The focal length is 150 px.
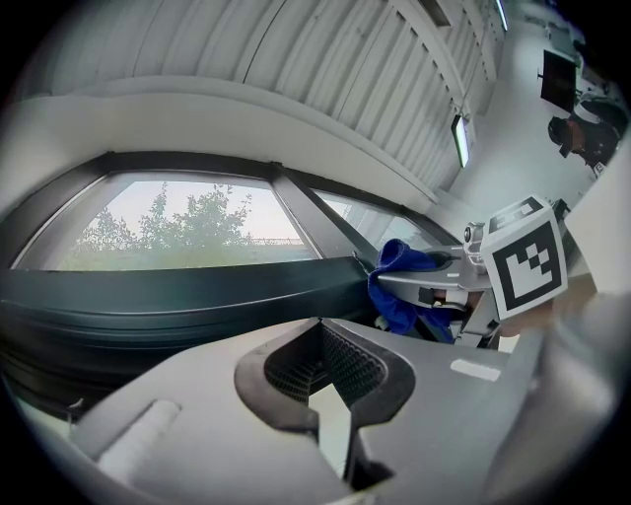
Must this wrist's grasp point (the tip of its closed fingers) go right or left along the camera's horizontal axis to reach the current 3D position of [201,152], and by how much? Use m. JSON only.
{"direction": "left", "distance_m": 0.601}

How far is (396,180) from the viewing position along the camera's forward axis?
138.4cm

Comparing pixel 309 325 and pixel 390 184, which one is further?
pixel 390 184

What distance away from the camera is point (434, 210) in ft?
7.254

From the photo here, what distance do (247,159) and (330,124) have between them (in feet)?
1.953

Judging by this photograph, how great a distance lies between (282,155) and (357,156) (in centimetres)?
58.1

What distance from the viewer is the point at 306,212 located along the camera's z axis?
17.93 inches

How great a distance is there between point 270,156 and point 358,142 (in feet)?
2.230

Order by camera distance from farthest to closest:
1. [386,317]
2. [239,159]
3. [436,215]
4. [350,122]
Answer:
[436,215]
[350,122]
[239,159]
[386,317]

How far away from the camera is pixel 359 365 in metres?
0.069

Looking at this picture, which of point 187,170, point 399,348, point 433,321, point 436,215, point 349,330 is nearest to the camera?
point 399,348

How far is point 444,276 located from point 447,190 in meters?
3.587

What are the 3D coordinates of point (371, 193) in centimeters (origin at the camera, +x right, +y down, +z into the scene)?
(51.6, -53.7, 135.9)

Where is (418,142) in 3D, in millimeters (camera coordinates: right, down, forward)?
(1296, -1377, 1468)

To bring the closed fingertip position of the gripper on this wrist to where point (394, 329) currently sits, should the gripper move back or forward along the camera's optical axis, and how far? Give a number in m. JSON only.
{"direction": "forward", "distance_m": 0.059}

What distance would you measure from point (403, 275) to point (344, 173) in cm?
111.3

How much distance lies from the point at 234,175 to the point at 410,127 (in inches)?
75.44

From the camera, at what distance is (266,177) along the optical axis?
2.543 ft

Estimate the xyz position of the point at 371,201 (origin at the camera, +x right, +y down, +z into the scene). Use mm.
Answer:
(501, -447, 1331)

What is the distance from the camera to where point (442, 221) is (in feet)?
6.910

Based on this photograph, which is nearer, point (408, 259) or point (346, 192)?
point (408, 259)

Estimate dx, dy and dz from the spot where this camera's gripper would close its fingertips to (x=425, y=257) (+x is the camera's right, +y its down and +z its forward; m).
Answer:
(0.121, -0.043, 0.047)

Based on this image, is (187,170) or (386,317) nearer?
(386,317)

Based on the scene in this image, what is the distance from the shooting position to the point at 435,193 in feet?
8.117

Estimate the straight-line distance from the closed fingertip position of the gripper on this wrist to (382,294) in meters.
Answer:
0.091

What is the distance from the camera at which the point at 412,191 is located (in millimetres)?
1658

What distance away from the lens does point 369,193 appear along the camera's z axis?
133.8 cm
